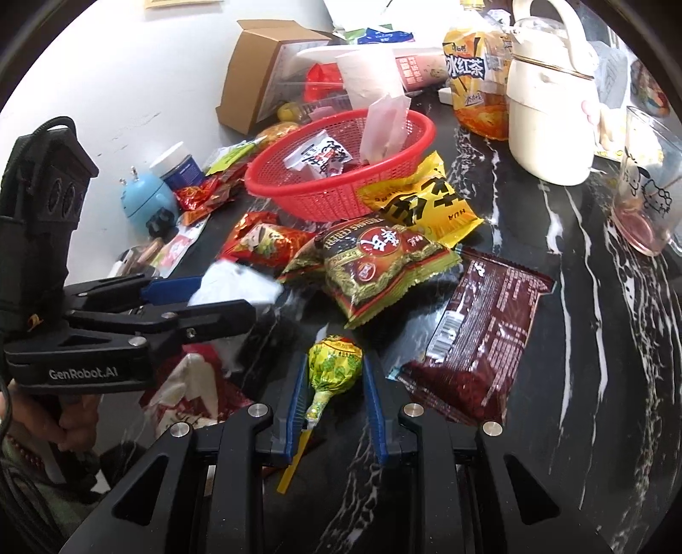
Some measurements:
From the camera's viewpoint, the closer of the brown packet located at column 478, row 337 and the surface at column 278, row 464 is the surface at column 278, row 464.
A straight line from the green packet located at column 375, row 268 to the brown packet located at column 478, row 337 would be 60 mm long.
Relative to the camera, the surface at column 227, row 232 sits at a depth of 284 mm.
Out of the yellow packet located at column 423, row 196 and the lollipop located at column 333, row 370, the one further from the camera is the yellow packet.
